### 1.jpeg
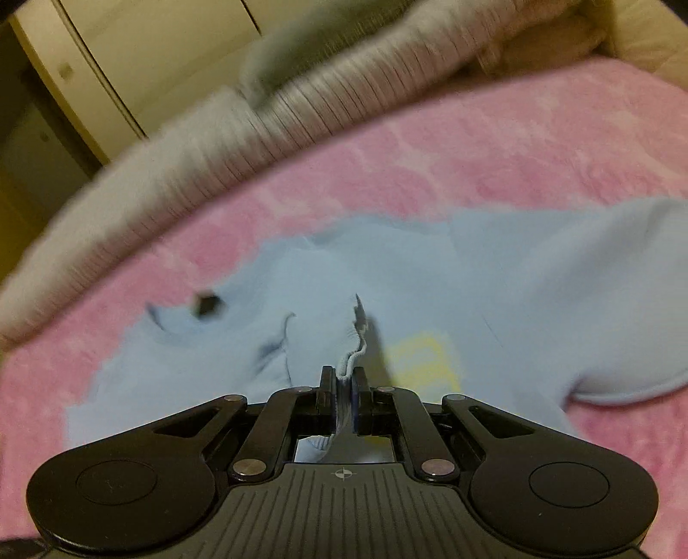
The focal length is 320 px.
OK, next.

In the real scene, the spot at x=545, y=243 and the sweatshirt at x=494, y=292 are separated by 60 mm, point to point.
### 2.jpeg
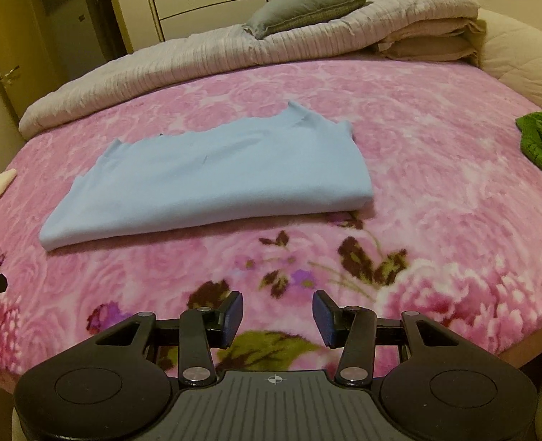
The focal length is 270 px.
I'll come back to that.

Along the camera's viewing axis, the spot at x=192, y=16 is 1399 mm out.
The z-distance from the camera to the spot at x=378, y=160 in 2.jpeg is 341 mm.
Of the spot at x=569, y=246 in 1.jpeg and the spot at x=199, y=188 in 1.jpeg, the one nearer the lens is the spot at x=569, y=246 in 1.jpeg.
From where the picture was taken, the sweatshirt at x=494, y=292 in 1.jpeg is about 195 mm away.
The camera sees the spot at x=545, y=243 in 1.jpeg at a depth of 198 mm.
